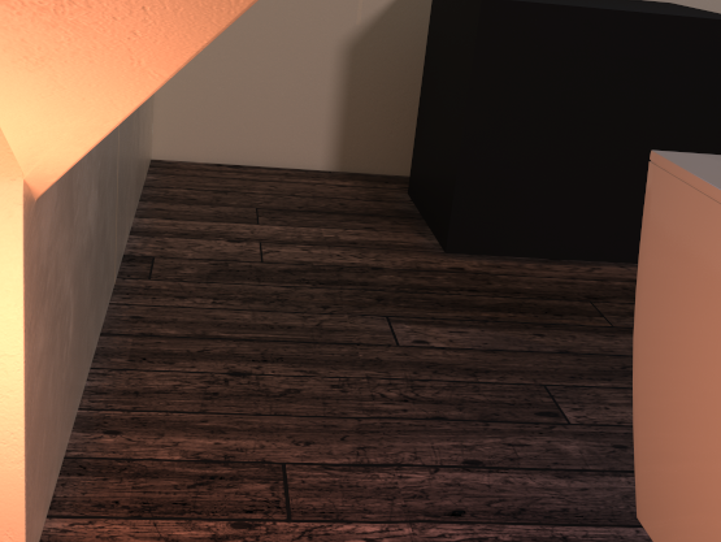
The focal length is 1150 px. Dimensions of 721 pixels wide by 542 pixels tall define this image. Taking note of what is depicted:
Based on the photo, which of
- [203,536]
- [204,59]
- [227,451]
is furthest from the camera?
[204,59]

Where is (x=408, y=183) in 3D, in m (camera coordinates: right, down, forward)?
(0.19, -0.34, 4.48)

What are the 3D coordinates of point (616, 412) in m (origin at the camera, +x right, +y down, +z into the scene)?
(0.55, 0.30, 2.46)

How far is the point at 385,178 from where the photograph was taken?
453 cm

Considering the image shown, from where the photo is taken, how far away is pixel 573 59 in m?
3.39

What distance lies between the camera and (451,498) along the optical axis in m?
2.02

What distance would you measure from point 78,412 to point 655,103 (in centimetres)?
204

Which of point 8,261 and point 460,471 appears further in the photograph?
point 460,471

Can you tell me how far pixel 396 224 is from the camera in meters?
3.85

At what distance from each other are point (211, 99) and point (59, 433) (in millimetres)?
2646

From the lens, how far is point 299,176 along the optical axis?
14.5 feet

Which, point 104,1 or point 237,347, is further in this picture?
point 237,347

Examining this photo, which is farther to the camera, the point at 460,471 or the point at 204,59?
the point at 204,59

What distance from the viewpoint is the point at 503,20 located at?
3.33 metres

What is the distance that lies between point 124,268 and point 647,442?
1.77m

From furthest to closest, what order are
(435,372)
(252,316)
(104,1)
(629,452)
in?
1. (252,316)
2. (435,372)
3. (629,452)
4. (104,1)

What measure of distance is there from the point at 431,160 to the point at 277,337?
1344 mm

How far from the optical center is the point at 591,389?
8.44 ft

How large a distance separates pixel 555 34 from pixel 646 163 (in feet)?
1.64

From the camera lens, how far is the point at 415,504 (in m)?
1.99

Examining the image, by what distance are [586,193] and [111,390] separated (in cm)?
176

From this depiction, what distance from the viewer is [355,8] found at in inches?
172

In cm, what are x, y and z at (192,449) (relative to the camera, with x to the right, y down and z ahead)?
(-31, 33, 212)
